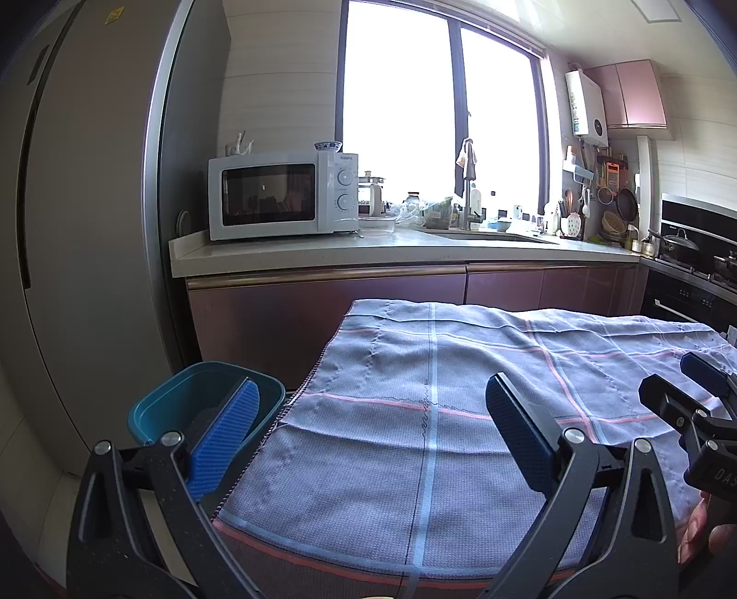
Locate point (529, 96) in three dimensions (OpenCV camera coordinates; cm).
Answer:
(110.1, -139.7, 137.5)

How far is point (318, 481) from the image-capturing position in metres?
0.168

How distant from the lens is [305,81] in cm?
93.5

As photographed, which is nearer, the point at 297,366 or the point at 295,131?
the point at 297,366

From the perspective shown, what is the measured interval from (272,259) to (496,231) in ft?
3.822

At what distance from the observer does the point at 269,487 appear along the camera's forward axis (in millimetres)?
157

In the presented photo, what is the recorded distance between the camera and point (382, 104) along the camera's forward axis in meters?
1.185

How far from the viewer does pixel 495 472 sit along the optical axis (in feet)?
0.561

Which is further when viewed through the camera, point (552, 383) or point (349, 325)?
point (349, 325)

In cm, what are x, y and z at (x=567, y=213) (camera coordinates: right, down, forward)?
(126.0, -54.2, 145.7)

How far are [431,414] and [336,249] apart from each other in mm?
470

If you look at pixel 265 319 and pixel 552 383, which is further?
pixel 265 319

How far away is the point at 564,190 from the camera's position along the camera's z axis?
4.784ft

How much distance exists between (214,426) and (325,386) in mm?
211

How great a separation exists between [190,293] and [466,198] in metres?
1.168

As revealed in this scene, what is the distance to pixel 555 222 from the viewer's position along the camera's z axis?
1514mm

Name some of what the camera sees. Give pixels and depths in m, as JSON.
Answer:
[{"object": "cloth", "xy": [429, 429], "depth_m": 0.223}]

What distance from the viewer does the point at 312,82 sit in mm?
945
